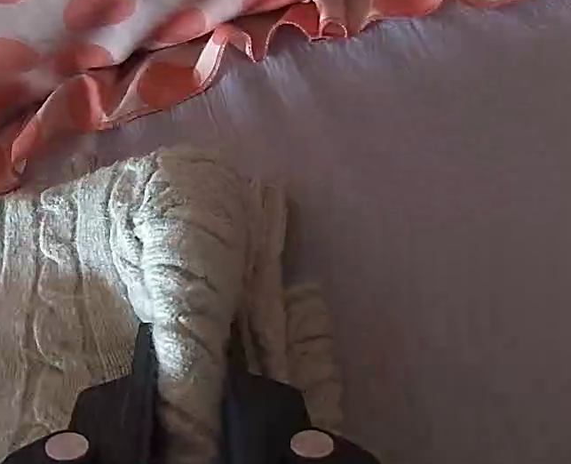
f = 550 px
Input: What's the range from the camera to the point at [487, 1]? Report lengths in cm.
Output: approximately 18.5 centimeters
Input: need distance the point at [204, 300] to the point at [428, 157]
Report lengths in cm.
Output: approximately 9.0 centimeters
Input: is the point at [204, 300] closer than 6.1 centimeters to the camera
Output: no
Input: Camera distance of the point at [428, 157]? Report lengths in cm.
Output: approximately 16.2 centimeters
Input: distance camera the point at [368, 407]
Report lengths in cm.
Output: approximately 12.9 centimeters
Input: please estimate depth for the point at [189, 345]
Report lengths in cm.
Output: approximately 9.7 centimeters
